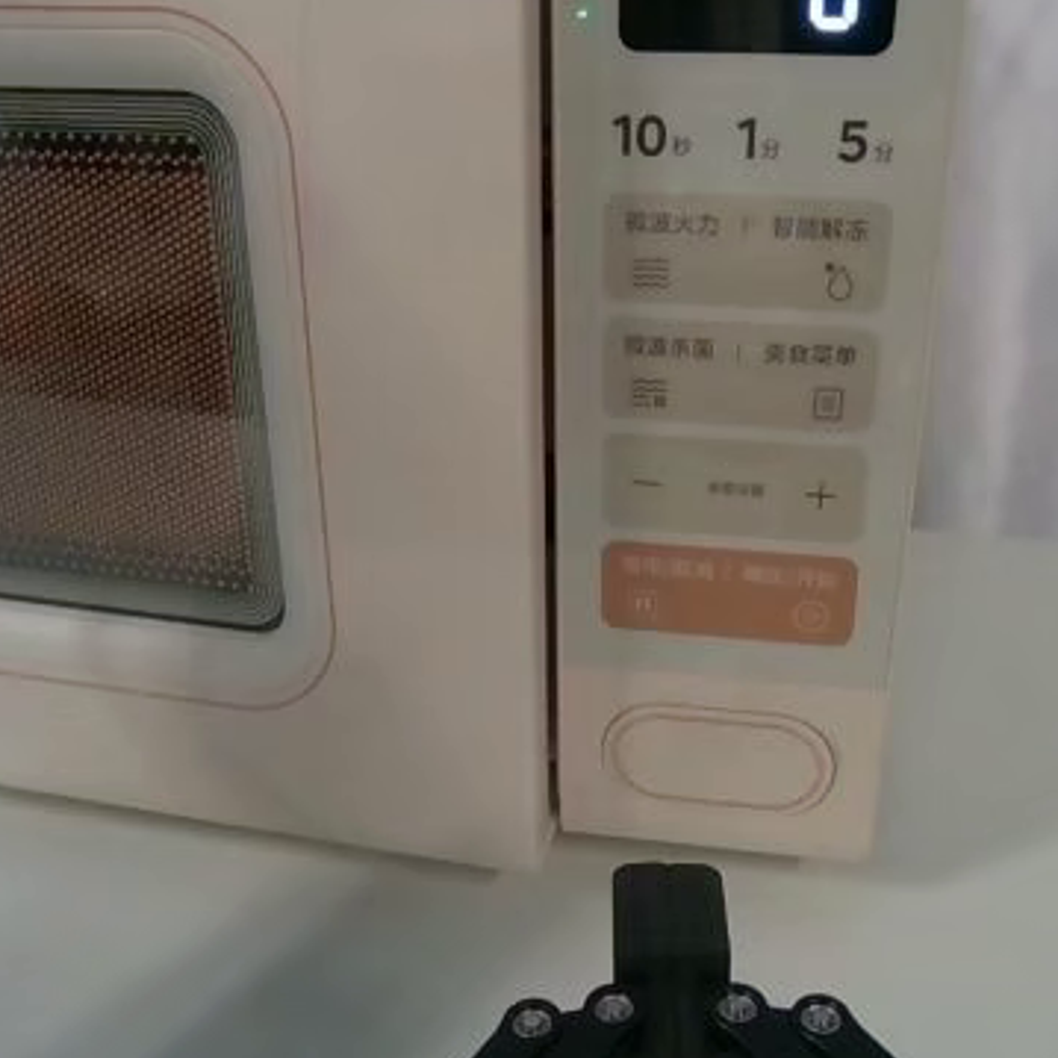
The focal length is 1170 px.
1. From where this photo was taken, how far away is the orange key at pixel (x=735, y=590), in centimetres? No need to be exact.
About 27 centimetres.
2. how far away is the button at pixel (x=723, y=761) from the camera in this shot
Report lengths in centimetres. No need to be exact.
I'd estimate 29 centimetres.
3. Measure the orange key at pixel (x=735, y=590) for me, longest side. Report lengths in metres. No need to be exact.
That's around 0.06 metres.
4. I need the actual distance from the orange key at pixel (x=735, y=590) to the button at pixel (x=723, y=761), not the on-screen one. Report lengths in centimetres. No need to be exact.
They're about 5 centimetres apart.
